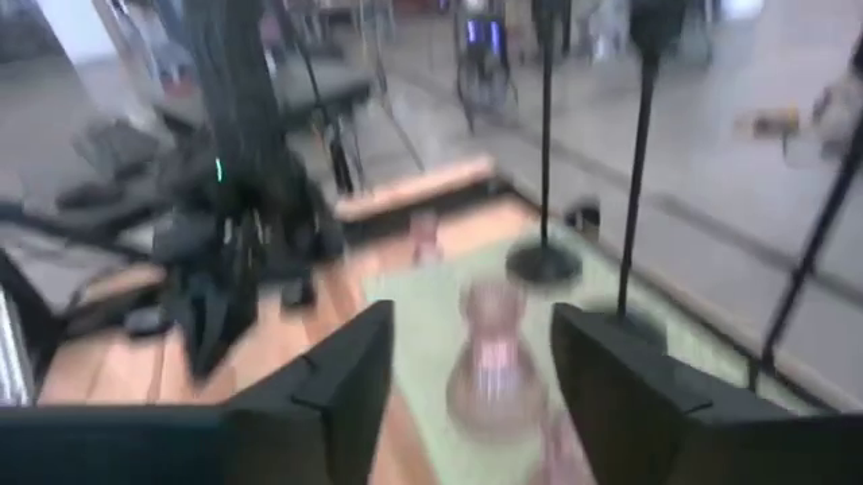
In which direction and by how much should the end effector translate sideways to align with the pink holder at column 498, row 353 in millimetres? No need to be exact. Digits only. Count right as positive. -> 27
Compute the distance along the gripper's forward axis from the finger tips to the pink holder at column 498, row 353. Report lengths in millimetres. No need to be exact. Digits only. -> 125
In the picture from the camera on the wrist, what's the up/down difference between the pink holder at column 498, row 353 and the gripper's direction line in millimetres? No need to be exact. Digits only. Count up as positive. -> -96
